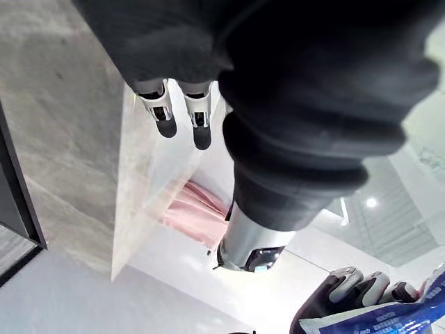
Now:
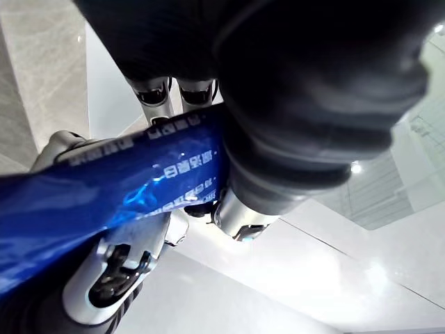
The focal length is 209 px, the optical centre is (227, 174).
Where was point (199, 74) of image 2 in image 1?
on the gripper
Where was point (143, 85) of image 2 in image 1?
on the gripper
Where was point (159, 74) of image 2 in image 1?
on the gripper
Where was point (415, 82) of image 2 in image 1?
on the gripper
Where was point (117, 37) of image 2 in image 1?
on the gripper
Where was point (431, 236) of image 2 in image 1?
out of view
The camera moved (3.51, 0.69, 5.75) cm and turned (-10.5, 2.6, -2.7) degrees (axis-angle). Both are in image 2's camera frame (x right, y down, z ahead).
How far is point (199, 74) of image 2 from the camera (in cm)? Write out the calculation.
In image 1: it moves with the camera, so can't triangulate
Estimated depth ≈ 8.2 cm
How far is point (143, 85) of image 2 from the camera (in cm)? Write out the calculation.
In image 1: it moves with the camera, so can't triangulate
Estimated depth ≈ 10.3 cm
